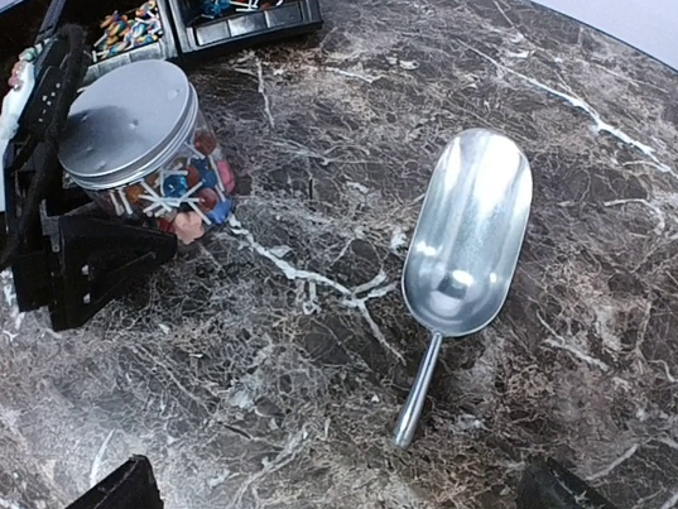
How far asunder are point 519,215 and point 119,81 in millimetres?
236

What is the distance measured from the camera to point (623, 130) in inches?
11.91

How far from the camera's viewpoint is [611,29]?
0.370m

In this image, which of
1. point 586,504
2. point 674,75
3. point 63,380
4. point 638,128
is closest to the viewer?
point 586,504

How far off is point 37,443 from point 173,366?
0.124 meters

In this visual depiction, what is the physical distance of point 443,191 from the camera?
22.2 cm

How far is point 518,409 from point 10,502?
13.79 inches

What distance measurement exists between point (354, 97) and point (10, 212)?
25.4 centimetres

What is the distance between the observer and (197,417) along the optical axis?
0.772 ft

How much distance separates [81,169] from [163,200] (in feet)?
0.168

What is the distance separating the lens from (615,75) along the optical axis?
0.330m

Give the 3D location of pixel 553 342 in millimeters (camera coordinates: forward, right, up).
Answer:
(239, 132, -53)

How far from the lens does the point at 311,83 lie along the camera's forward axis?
33.5 cm

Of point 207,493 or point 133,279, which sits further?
point 133,279

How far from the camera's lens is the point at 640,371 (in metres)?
0.225

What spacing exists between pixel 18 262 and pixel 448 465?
0.258 metres

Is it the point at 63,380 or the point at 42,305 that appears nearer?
the point at 42,305

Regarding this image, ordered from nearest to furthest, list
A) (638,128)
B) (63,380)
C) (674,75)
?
1. (63,380)
2. (638,128)
3. (674,75)

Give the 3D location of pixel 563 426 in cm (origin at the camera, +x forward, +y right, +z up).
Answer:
(21.8, 13.3, -10.0)

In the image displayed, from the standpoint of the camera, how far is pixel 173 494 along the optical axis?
0.710ft

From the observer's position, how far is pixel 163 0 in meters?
0.295

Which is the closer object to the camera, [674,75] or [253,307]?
[253,307]

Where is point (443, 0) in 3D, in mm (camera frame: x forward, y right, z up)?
(378, 105, 256)
